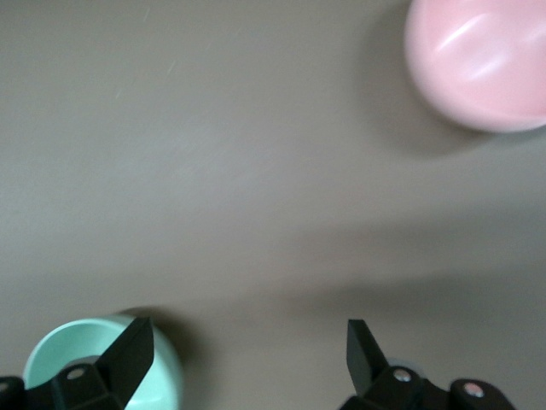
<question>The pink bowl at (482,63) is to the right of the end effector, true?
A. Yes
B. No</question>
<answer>A</answer>
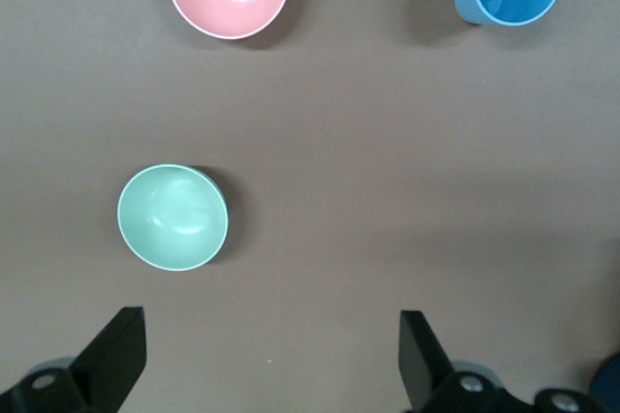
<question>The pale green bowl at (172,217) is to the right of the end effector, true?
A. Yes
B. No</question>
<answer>B</answer>
